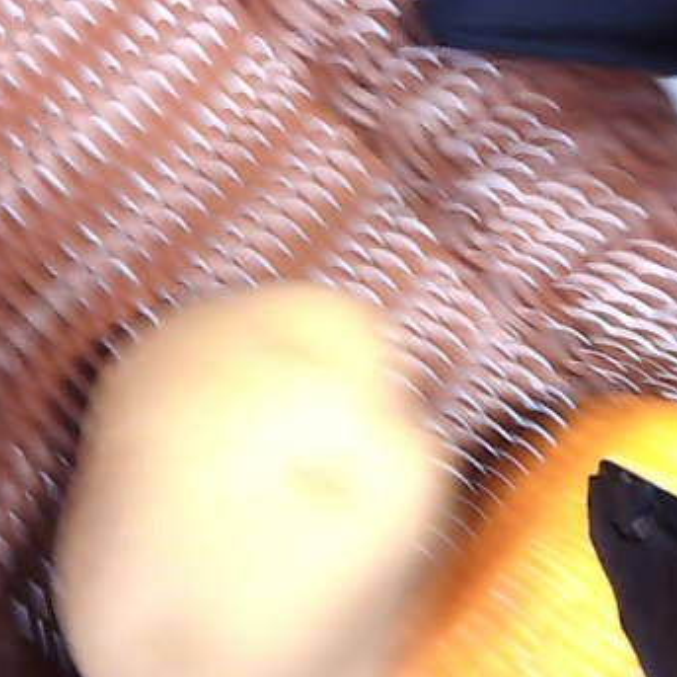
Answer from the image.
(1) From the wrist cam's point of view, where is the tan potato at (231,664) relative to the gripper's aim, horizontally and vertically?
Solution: Correction is 0.011 metres to the left and 0.045 metres down.
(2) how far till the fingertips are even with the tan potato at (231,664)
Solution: Around 0.016 metres forward.
